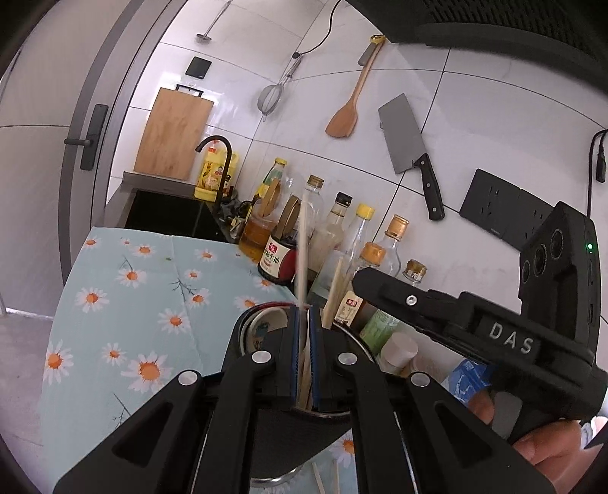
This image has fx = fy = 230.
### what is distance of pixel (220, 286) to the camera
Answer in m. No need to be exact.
Approximately 0.44m.

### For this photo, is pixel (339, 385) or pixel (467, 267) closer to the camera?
Pixel (339, 385).

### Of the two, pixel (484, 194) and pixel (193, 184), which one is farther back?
Pixel (193, 184).

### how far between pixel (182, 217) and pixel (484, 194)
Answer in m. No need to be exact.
Approximately 1.00m.

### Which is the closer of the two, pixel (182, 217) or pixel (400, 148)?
Pixel (400, 148).

